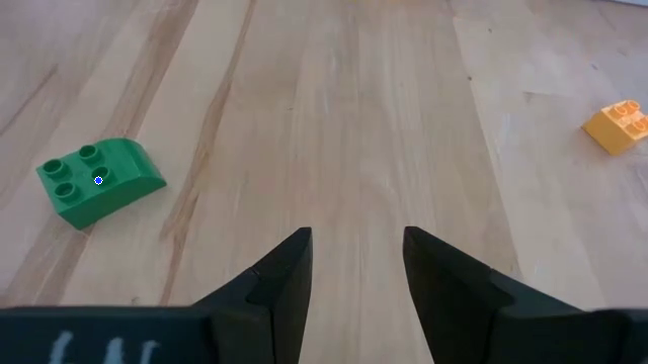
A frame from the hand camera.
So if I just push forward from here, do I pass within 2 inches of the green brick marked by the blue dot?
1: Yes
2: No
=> 2: No
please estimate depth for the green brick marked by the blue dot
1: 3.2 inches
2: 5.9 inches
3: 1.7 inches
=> 2: 5.9 inches
